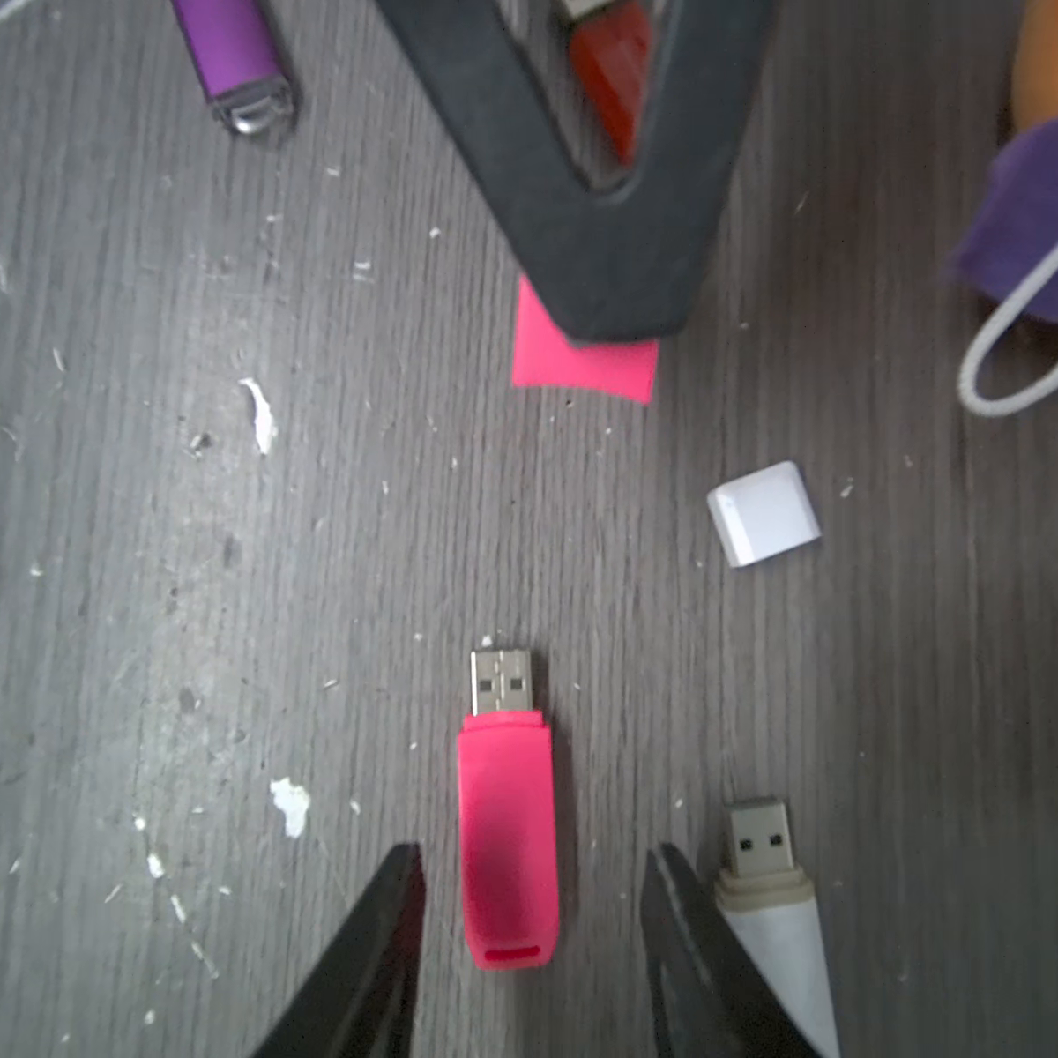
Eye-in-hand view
1. Teleop here, how wide is the white square cap so I can set the jaws? Answer in a sentence.
The width of the white square cap is 20 mm.
2. Please determine how far apart the grey wood-grain table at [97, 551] and the pink plastic usb drive at [509, 826] are. Answer in a sentence.
The direct distance between the grey wood-grain table and the pink plastic usb drive works out to 99 mm.
3. What's the grasp width for the pink plastic usb drive? Answer in a sentence.
To fit around the pink plastic usb drive, the fingers should spread 18 mm.
4. What distance separates the white usb stick from the camera? Answer in a sentence.
The depth at the white usb stick is 115 mm.
